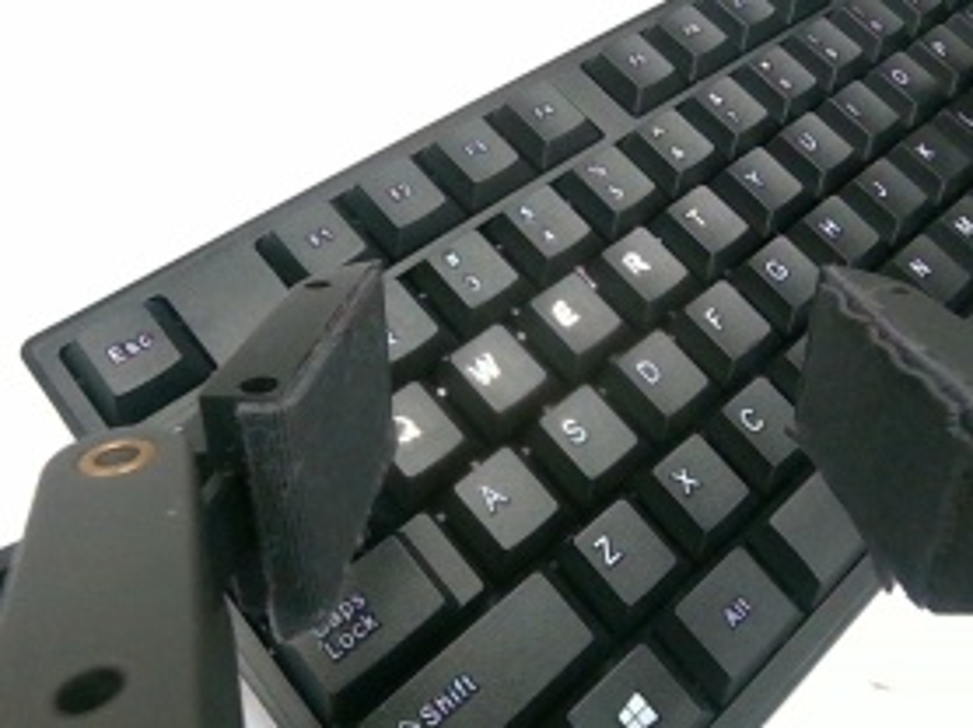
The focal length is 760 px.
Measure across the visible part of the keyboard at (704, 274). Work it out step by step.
Physical size ≈ 13.2 cm
Edge pixels: (583, 46), (873, 590)
Apparent size = √((873 − 583)² + (590 − 46)²) = 616 px
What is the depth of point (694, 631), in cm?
12.2
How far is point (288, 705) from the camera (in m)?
0.111
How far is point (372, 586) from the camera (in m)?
0.117
